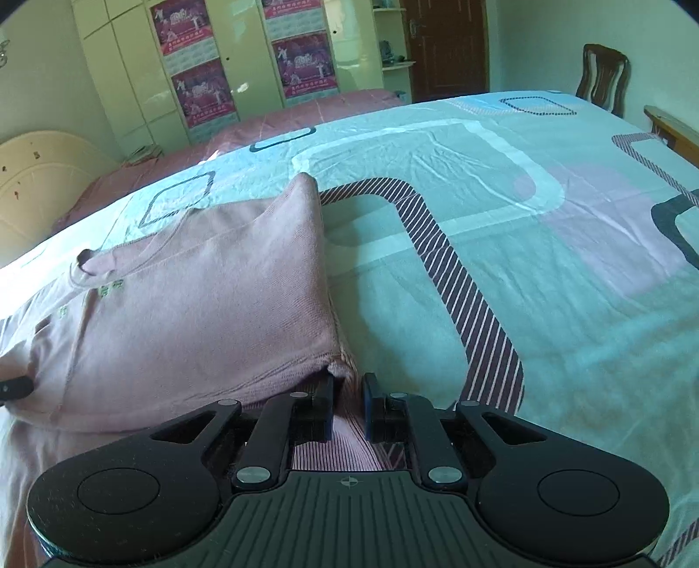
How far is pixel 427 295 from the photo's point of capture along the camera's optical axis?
0.627ft

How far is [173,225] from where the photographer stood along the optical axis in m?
0.306

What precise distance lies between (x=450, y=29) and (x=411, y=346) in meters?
3.191

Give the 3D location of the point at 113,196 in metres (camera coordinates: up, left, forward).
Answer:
(0.557, 1.242, 1.330)

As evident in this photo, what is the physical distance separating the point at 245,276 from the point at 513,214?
210mm

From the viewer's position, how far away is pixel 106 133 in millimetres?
1682

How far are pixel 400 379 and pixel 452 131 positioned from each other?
333 millimetres

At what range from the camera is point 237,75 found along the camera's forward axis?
1.766 meters

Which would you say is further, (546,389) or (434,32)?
(434,32)

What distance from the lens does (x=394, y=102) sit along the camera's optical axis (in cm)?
124.7

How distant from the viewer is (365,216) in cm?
25.7

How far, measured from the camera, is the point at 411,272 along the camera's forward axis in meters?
0.206

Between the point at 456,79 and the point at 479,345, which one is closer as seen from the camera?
the point at 479,345

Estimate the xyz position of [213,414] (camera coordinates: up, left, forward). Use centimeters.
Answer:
(-3.1, 3.8, 8.2)

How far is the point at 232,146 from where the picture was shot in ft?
3.973

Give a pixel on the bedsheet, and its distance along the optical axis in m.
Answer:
[502, 271], 0.192 m

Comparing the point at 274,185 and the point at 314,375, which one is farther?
the point at 274,185

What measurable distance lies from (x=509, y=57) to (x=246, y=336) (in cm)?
329.7
